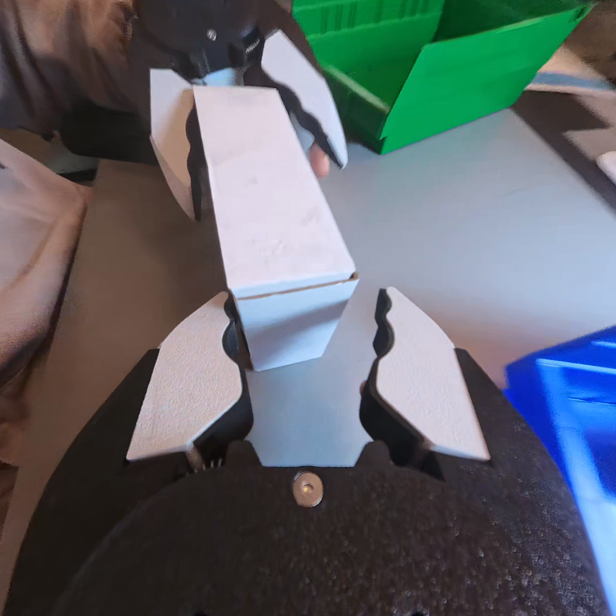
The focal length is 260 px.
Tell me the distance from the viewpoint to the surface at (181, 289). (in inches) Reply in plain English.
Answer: The camera is separated from the surface at (181, 289) by 8.6 in.
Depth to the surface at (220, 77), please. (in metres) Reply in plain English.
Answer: From where the picture was taken, the surface at (220, 77) is about 0.182 m away.
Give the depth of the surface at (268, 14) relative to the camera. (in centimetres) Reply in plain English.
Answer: Relative to the camera, the surface at (268, 14) sits at a depth of 16.9 cm.
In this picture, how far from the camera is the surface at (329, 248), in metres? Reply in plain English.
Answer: The surface at (329, 248) has a depth from the camera of 0.107 m.
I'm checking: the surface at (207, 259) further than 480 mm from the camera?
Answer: no
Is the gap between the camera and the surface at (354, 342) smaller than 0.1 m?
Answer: no
